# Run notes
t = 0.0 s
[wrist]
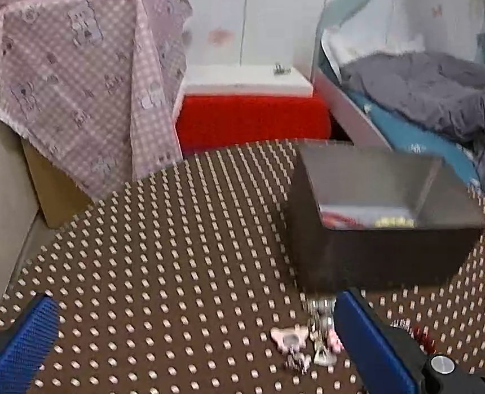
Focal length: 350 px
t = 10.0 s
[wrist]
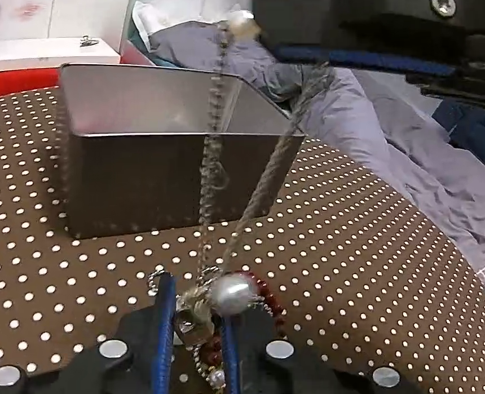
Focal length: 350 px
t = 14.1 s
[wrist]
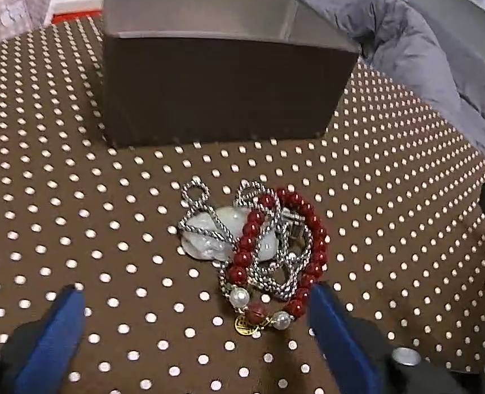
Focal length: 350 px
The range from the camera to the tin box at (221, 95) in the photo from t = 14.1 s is 18 cm.
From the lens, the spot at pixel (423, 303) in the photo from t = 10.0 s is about 23 cm away.
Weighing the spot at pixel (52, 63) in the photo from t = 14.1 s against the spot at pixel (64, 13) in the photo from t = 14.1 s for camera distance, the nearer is the spot at pixel (52, 63) in the photo from t = 14.1 s.
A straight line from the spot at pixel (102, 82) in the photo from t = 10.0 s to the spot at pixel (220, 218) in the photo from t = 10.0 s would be 12 cm long.
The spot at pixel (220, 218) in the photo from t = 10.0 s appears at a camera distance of 23 cm.
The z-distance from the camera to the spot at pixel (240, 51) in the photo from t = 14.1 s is 16 cm.
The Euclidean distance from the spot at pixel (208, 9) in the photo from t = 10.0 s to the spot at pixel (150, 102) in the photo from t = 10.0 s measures 172 cm.
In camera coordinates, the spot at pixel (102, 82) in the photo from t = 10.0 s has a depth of 21 cm.
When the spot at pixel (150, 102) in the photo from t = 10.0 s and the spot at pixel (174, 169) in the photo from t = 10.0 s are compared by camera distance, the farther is the spot at pixel (150, 102) in the photo from t = 10.0 s.
